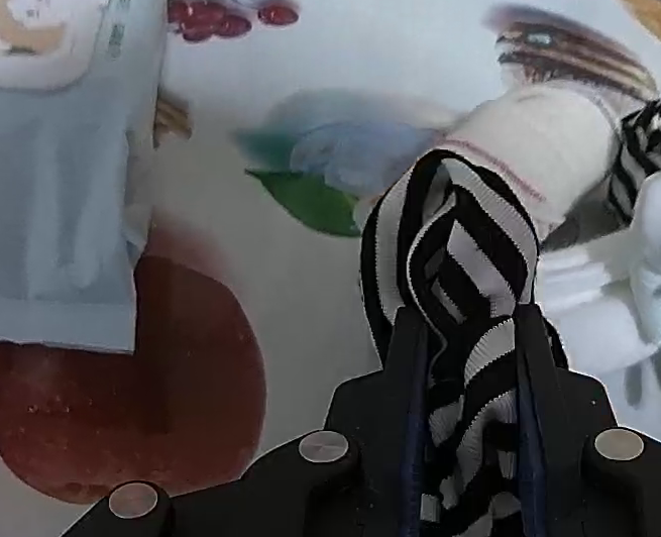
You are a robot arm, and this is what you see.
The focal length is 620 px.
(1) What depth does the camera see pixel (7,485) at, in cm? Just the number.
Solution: 14.6
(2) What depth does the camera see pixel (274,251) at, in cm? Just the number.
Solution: 19.9
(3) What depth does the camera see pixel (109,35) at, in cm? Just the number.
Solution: 15.6
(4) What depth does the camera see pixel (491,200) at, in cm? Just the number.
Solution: 12.1
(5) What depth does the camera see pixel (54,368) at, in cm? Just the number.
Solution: 16.6
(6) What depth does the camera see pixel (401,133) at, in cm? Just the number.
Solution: 23.8
